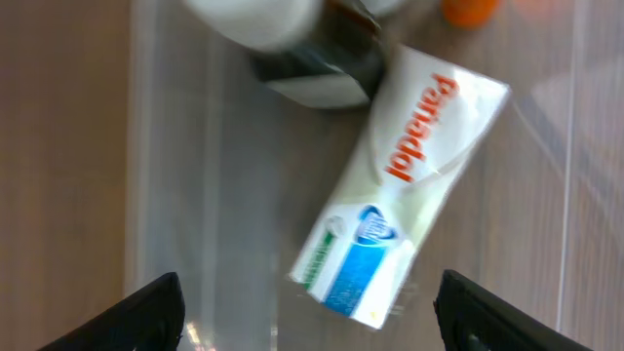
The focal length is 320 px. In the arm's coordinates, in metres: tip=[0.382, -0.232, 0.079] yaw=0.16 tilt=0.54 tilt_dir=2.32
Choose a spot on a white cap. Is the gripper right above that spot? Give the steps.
White cap: pixel (265, 24)
Going straight down, the gripper lands at: (345, 251)
Offset right in the picture ≈ -0.006 m
Offset up in the picture ≈ 0.073 m
Picture right, in the arm's axes = (cos(yaw), sin(yaw)) = (cos(0.16), sin(0.16)) = (0.987, 0.159)
Picture up, in the arm's axes = (-sin(yaw), cos(yaw)) = (-0.159, 0.987)
Move = offset right × picture right + offset up × picture up = -0.006 × (0.987, 0.159) + 0.073 × (-0.159, 0.987) = (-0.018, 0.071) m
Target = tip + move = (0.382, -0.232) + (-0.018, 0.071) = (0.364, -0.161) m
Length of the move = √((-0.018)² + 0.071²) = 0.073 m
Lined up (within 0.02 m)? 0.073 ≥ 0.02, so no
